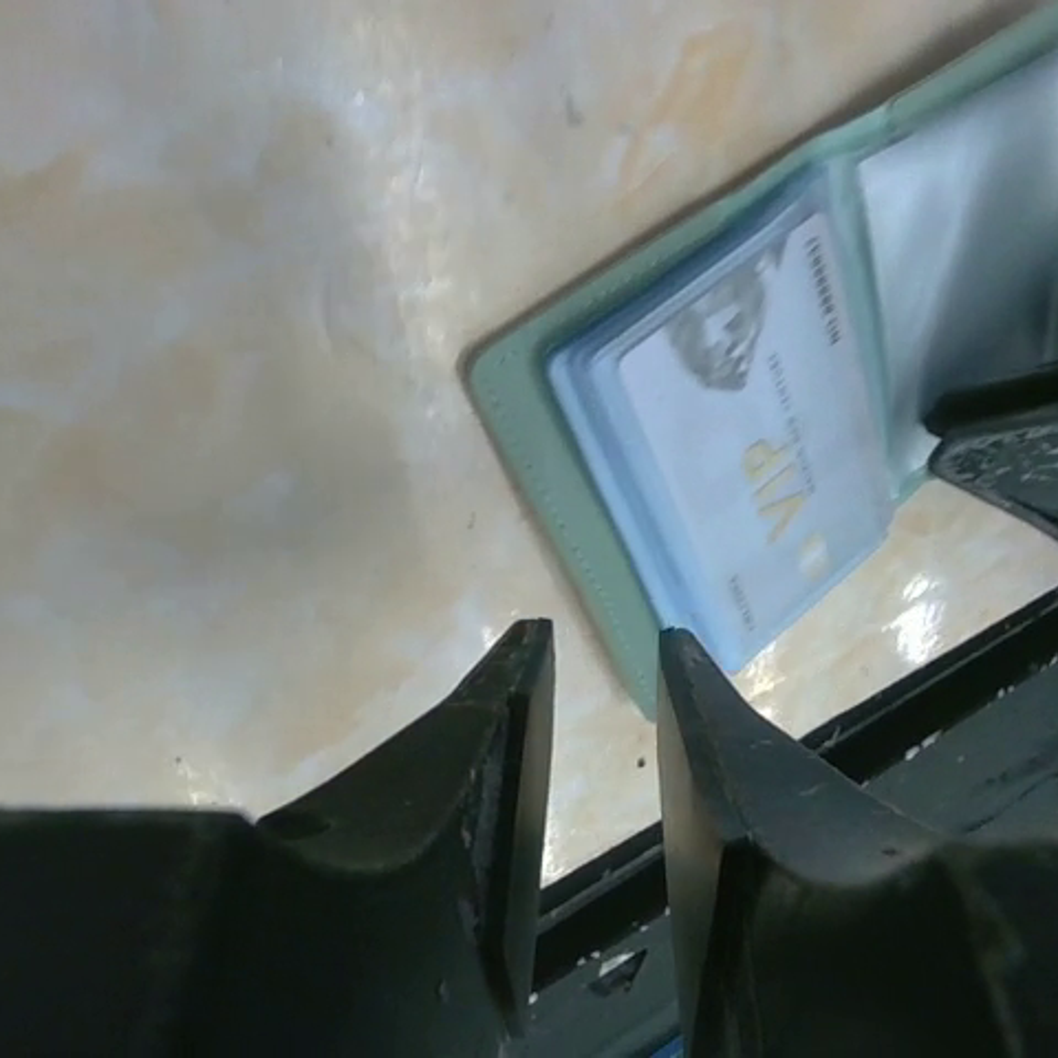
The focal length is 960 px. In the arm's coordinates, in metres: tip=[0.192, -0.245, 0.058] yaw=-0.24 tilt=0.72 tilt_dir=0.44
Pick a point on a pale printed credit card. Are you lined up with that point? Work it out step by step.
Pale printed credit card: pixel (741, 375)
Where the gripper would land, going straight down: (464, 545)
Offset right in the image ≈ 0.056 m
Offset up in the image ≈ 0.027 m
Image right, in the arm's axes = (cos(yaw), sin(yaw)) = (cos(-0.24), sin(-0.24)) = (0.971, -0.238)
Image up, in the arm's axes = (-sin(yaw), cos(yaw)) = (0.238, 0.971)
Move = offset right × image right + offset up × image up = 0.056 × (0.971, -0.238) + 0.027 × (0.238, 0.971) = (0.061, 0.013) m
Goal = tip + move = (0.192, -0.245) + (0.061, 0.013) = (0.253, -0.232) m
Distance to move = √(0.061² + 0.013²) = 0.062 m
Lined up (within 0.02 m)? 0.062 ≥ 0.02, so no
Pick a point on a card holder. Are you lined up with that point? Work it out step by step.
Card holder: pixel (955, 186)
Where the gripper would land, going straight down: (464, 545)
Offset right in the image ≈ 0.116 m
Offset up in the image ≈ 0.060 m
Image right, in the arm's axes = (cos(yaw), sin(yaw)) = (cos(-0.24), sin(-0.24)) = (0.971, -0.238)
Image up, in the arm's axes = (-sin(yaw), cos(yaw)) = (0.238, 0.971)
Move = offset right × image right + offset up × image up = 0.116 × (0.971, -0.238) + 0.060 × (0.238, 0.971) = (0.127, 0.031) m
Goal = tip + move = (0.192, -0.245) + (0.127, 0.031) = (0.319, -0.214) m
Distance to move = √(0.127² + 0.031²) = 0.131 m
Lined up (within 0.02 m)? 0.131 ≥ 0.02, so no
